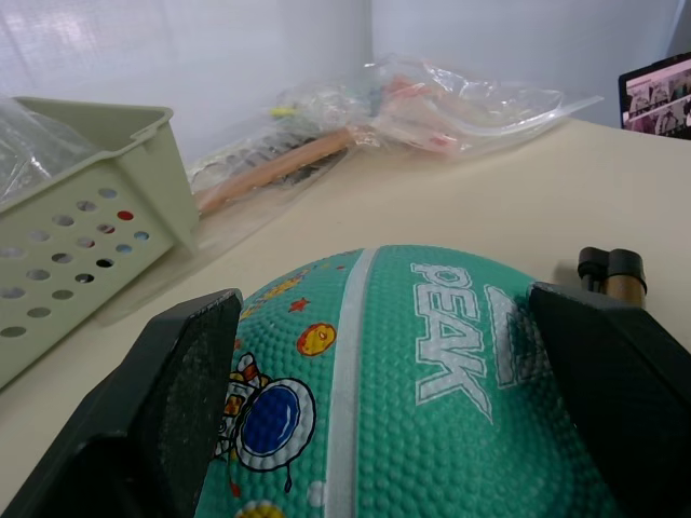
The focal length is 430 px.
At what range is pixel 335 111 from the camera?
1.943 ft

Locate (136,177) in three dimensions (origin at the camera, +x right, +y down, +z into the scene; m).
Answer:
(-0.168, -0.066, 0.341)

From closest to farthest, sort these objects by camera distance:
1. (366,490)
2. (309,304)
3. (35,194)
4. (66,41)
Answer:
(366,490), (309,304), (35,194), (66,41)

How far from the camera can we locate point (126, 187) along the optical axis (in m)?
0.35

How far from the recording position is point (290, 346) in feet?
0.30

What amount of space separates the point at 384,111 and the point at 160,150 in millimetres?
328

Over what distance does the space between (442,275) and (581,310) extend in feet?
0.11

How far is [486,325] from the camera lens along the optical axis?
0.09m

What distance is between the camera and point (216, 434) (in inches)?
3.32

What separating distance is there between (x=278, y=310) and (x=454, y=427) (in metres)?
0.05

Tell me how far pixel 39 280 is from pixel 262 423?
300mm

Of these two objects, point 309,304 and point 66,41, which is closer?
point 309,304

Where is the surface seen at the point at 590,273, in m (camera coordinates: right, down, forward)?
(0.183, 0.011, 0.315)

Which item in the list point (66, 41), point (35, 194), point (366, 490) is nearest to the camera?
point (366, 490)

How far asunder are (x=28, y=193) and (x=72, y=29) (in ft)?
1.23

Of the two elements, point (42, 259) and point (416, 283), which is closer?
point (416, 283)

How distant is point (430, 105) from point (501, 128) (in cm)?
10.7

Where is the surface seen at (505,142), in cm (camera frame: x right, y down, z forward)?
(19.6, -14.2, 51.6)

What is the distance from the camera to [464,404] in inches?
2.87

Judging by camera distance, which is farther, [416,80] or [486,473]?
[416,80]

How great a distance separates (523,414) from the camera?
0.252ft

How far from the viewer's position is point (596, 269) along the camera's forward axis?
1.025 ft

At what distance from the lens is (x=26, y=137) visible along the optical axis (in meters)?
0.35
